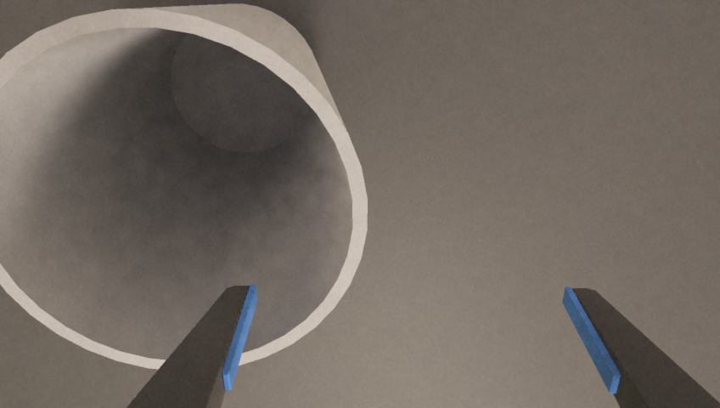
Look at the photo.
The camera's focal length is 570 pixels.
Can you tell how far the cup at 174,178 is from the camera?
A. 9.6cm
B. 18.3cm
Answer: B
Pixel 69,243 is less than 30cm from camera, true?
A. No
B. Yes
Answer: B
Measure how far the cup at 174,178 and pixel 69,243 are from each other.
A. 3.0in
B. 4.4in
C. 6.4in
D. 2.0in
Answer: D
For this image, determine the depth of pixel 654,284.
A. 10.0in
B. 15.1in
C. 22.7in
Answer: A
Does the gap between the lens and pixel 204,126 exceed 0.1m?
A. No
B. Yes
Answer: B
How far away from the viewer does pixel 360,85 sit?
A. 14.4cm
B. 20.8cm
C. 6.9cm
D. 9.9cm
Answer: B
